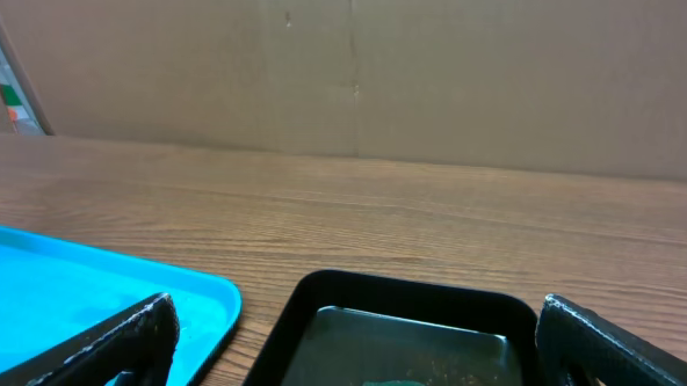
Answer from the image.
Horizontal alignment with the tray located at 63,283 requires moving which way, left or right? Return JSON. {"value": "left"}
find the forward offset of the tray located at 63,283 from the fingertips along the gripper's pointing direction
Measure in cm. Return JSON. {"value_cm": 22.6}
